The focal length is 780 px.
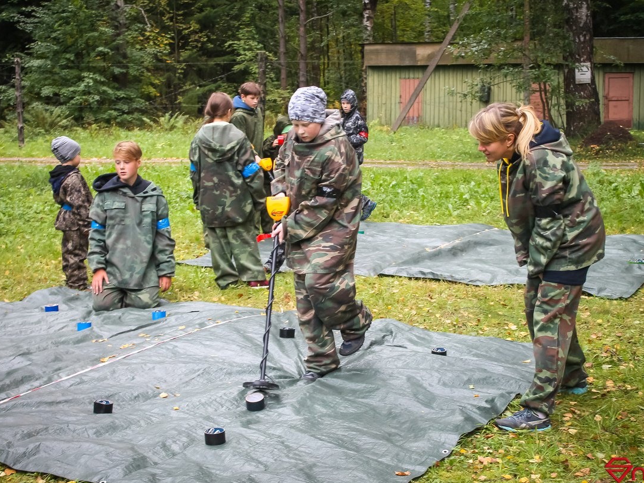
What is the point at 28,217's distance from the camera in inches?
471

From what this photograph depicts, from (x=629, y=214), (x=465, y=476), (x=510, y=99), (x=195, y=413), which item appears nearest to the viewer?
(x=465, y=476)

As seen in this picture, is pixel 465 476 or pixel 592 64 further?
pixel 592 64

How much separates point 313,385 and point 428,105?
2310 cm

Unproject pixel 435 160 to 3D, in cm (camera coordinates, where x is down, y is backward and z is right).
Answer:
(-186, -1785, 263)

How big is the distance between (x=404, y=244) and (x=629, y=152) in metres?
9.75

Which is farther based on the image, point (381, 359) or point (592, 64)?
point (592, 64)

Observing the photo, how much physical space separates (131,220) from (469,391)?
11.4 feet

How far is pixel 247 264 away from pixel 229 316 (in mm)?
1573

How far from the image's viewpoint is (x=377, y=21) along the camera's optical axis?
39.0 m

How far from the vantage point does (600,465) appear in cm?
384

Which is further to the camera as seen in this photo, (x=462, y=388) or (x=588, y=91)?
(x=588, y=91)

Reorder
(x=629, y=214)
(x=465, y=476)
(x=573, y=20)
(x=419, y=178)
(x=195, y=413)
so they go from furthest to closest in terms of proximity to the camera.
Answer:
(x=573, y=20) > (x=419, y=178) > (x=629, y=214) > (x=195, y=413) > (x=465, y=476)

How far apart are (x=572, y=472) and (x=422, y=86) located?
20.2 m

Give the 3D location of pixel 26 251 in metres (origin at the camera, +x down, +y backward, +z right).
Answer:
(0.12, -9.97, -3.76)

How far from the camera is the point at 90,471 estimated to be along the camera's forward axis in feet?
12.4

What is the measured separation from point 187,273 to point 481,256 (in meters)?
3.34

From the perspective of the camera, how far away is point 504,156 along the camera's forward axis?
13.4ft

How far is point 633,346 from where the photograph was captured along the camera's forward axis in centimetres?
570

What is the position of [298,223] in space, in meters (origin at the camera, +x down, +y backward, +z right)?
(-0.12, -5.02, -0.15)

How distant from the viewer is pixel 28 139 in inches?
845

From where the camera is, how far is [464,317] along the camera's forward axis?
6.71 m

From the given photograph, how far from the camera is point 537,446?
159 inches
